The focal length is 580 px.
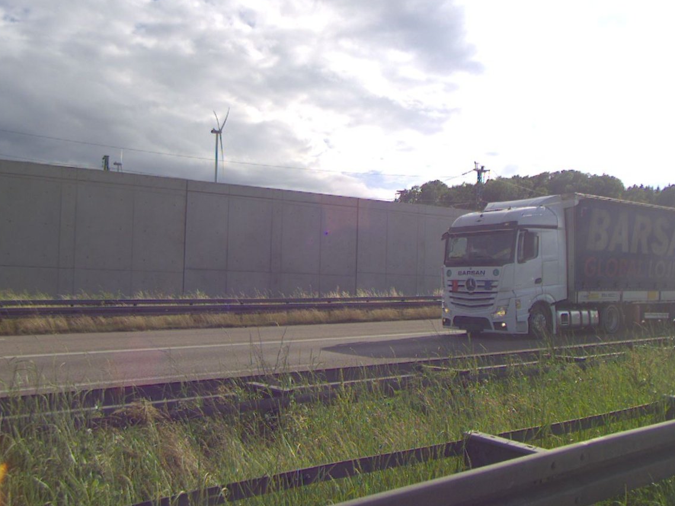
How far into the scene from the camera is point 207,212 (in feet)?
86.3

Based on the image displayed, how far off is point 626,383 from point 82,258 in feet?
71.1

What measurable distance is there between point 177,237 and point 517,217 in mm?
14456

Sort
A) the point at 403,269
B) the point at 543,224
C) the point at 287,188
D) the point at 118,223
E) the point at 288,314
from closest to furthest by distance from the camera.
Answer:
the point at 543,224
the point at 288,314
the point at 118,223
the point at 287,188
the point at 403,269

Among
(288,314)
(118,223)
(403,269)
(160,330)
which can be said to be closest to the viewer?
(160,330)

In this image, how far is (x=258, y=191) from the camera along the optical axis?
28.1 meters

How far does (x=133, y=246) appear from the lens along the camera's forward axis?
79.1ft

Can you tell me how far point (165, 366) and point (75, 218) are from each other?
15.6 m

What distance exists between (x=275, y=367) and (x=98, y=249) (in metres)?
16.3

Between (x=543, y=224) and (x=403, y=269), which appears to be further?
(x=403, y=269)

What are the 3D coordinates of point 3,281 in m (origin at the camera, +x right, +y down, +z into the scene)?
(-12.70, 1.03, 20.88)

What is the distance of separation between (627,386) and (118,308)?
15.4m

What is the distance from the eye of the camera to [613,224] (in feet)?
63.3

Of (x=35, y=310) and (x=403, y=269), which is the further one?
(x=403, y=269)

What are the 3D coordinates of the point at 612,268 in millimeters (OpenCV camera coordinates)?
(8444, 485, 19223)

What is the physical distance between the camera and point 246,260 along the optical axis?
90.4 feet

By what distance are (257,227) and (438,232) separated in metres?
12.6

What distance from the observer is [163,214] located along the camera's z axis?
24990mm

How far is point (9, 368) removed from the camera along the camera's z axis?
351 inches

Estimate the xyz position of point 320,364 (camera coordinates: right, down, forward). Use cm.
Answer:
(-30, 186, 1011)

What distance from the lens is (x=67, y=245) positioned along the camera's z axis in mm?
22393

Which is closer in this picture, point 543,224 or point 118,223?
point 543,224

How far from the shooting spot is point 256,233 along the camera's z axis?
2798cm
